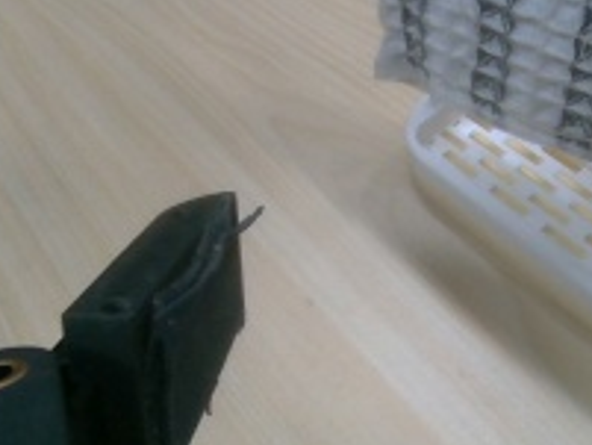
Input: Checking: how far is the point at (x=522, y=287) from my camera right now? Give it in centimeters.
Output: Maybe 26 cm.
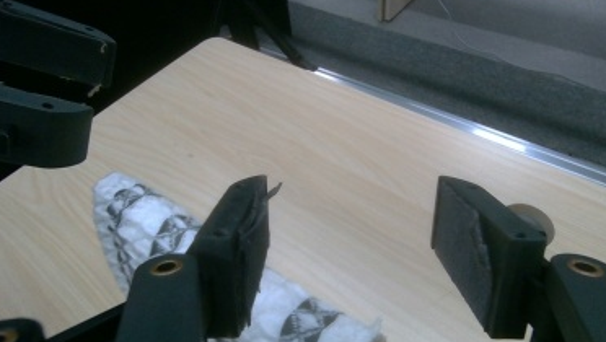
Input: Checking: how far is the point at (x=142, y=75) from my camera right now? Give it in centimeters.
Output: Maybe 124 cm.
